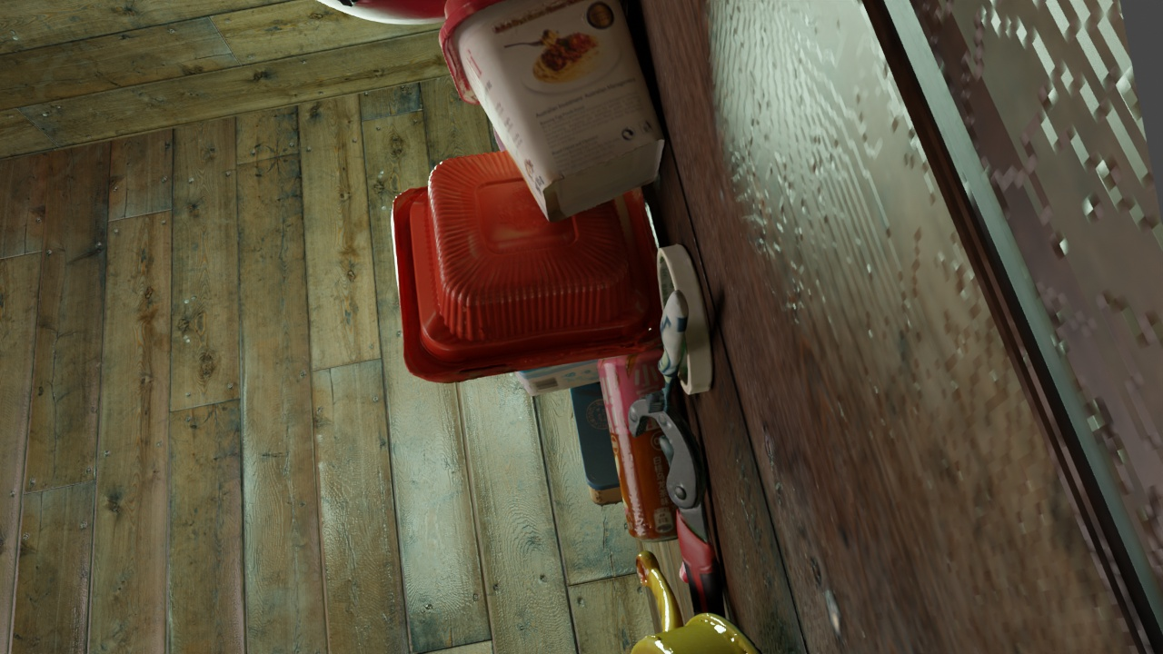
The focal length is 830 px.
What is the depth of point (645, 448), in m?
0.608
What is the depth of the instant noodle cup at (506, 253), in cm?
56.7
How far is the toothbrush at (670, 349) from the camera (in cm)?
46.8
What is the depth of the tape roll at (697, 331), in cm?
48.2
